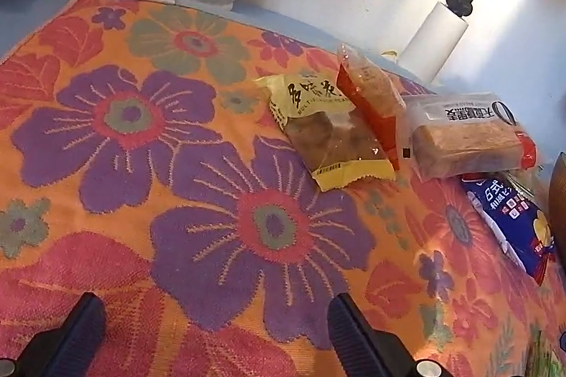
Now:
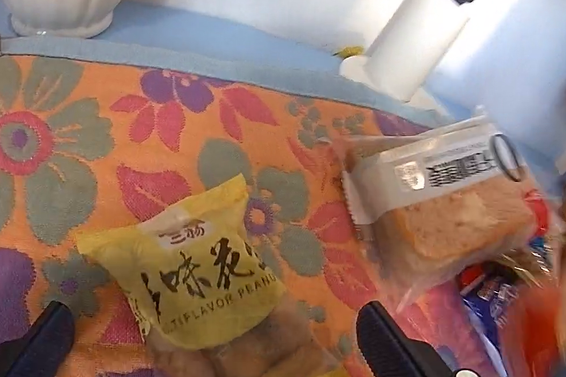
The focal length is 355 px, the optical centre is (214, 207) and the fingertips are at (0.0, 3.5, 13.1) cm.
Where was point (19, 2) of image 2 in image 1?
out of view
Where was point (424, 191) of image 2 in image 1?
[444, 120]
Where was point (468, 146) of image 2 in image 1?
[475, 103]
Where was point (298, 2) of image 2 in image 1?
[351, 15]
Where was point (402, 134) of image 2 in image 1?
[426, 97]
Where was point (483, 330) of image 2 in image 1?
[484, 209]
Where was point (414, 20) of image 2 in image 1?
[428, 28]
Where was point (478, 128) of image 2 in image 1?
[483, 97]
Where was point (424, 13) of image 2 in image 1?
[436, 23]
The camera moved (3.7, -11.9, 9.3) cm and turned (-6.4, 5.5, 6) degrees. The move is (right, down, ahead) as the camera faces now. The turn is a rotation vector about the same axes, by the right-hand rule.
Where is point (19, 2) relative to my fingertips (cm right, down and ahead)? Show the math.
Match in image 1: out of view, so can't triangulate
Depth by eye ≈ 16.4 cm
Right of the camera ≈ -11.7 cm
Down from the camera ≈ -12.4 cm
From the fingertips = (right, down, depth) - fingertips = (-11.7, -12.4, 16.4) - (0.0, 3.5, 13.1) = (-11.7, -15.9, 3.3) cm
Would the fingertips close on that exact spot? no
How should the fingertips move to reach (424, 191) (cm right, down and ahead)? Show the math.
Match in image 1: (444, 120)
Lens distortion: too large to triangulate
Depth by eye ≈ 16.4 cm
Right of the camera ≈ 11.2 cm
Down from the camera ≈ -0.9 cm
From the fingertips = (right, down, depth) - fingertips = (11.2, -0.9, 16.4) - (0.0, 3.5, 13.1) = (11.2, -4.4, 3.3) cm
Would the fingertips close on that exact spot? no
